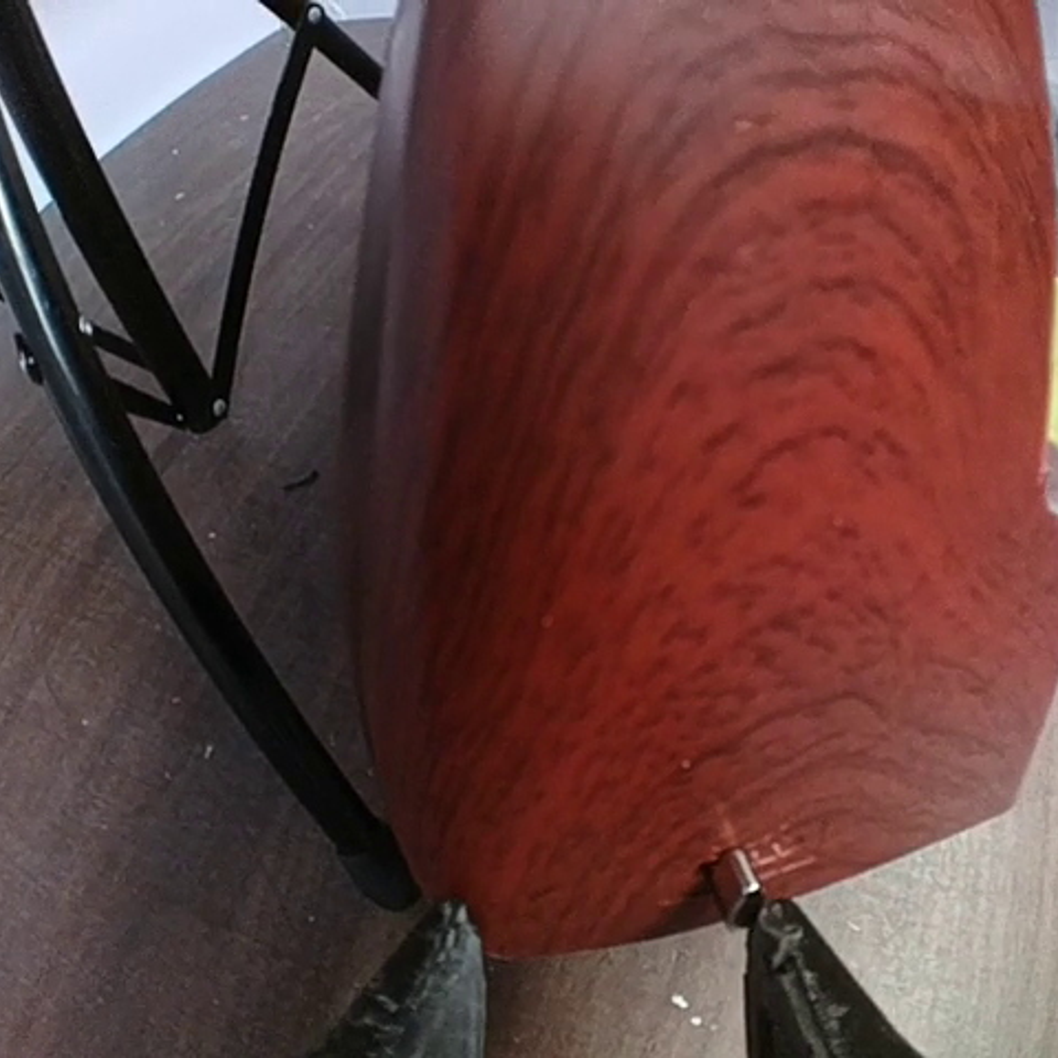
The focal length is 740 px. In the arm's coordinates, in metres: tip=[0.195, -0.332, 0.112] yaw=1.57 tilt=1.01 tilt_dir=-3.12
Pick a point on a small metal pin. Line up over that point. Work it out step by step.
Small metal pin: at (737, 889)
Spot straight below the gripper: (613, 936)
Offset right in the image ≈ 0.016 m
Offset up in the image ≈ 0.005 m
Image right, in the arm's axes = (cos(yaw), sin(yaw)) = (cos(1.57), sin(1.57)) = (0.001, 1.000)
Image up, in the arm's axes = (-sin(yaw), cos(yaw)) = (-1.000, 0.001)
Move = offset right * image right + offset up * image up = 0.016 * (0.001, 1.000) + 0.005 * (-1.000, 0.001) = (-0.005, 0.016) m
Target = tip + move = (0.195, -0.332) + (-0.005, 0.016) = (0.190, -0.316) m
Length of the move = sqrt((-0.005)^2 + 0.016^2) = 0.017 m
Lined up to begin with (within 0.02 m)? 0.017 < 0.02, so yes
